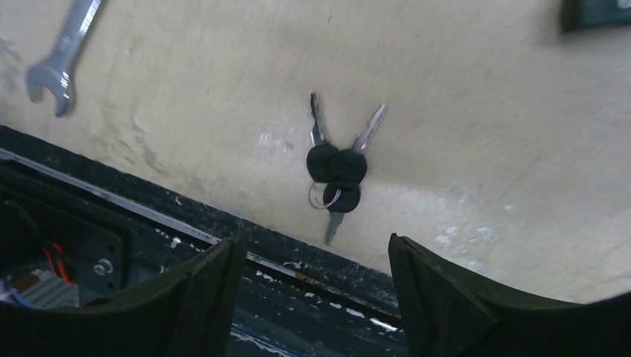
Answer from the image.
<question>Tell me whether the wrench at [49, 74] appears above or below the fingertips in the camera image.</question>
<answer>The wrench at [49, 74] appears above the fingertips in the camera image.</answer>
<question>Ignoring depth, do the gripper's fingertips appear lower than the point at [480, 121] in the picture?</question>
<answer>Yes.</answer>
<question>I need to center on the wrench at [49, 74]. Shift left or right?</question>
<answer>Looks like left.</answer>
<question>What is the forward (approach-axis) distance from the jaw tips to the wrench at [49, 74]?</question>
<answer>That'd be 12.2 cm.</answer>
